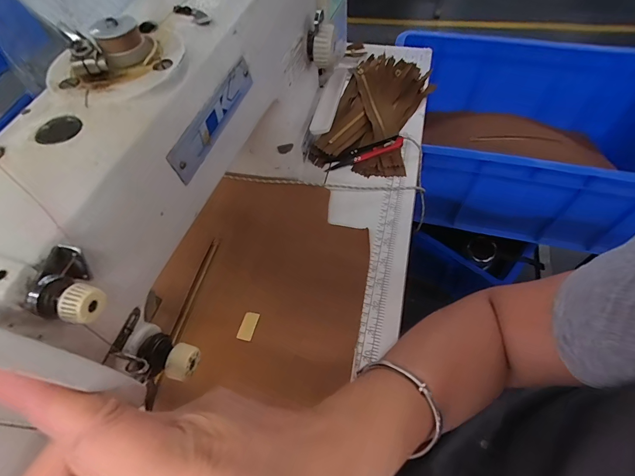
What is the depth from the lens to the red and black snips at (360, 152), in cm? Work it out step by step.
Opposite edges: (325, 170), (403, 142)
Physical span across the line of sight: about 10.7 cm
Apparent span = sqrt((403 - 325)^2 + (170 - 142)^2) = 83 px
Focal length: about 350 px
Distance = focal length * physical span / apparent span = 350 * 10.7 / 83 = 45.1 cm
